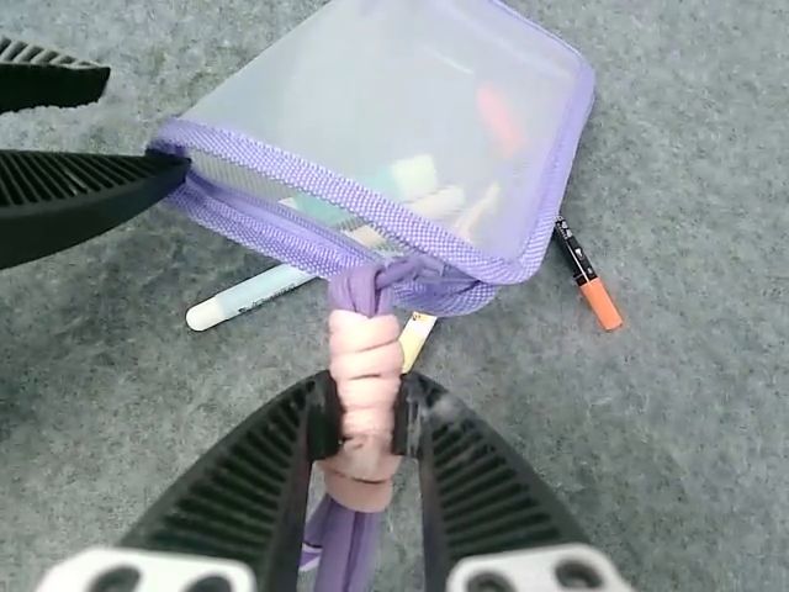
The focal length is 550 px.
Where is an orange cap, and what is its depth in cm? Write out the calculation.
Pixel: (598, 299)
Opposite edges: (588, 281), (615, 328)
Apparent size = √((615 - 588)² + (328 - 281)²) = 54 px
Actual size ≈ 2.7 cm
Distance from the camera = focal length · actual size / apparent size = 550 · 2.7 / 54 = 27.5 cm
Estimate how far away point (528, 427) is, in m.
0.255
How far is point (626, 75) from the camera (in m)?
0.324
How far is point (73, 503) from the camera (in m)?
0.218
